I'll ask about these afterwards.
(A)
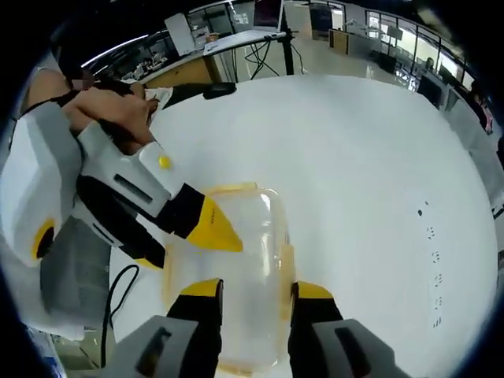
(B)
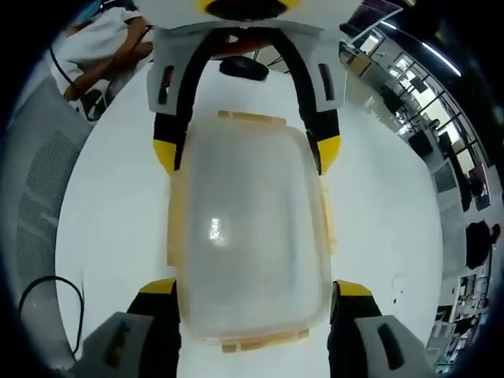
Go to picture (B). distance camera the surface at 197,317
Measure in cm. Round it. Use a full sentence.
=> Seen from the camera, the surface at 197,317 lies at a depth of 11cm.
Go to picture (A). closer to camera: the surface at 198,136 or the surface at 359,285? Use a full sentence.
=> Between the surface at 198,136 and the surface at 359,285, the lens is nearest to the surface at 359,285.
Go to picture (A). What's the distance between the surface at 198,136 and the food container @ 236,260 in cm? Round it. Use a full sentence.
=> The Euclidean distance from the surface at 198,136 to the food container @ 236,260 measures 27cm.
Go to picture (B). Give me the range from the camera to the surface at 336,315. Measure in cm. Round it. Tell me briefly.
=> The surface at 336,315 appears at a camera distance of 7cm.
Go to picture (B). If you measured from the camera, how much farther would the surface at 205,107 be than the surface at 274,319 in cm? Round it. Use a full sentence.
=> The depth of the surface at 205,107 exceeds that of the surface at 274,319 by 9cm.
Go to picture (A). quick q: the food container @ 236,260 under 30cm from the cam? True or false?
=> true
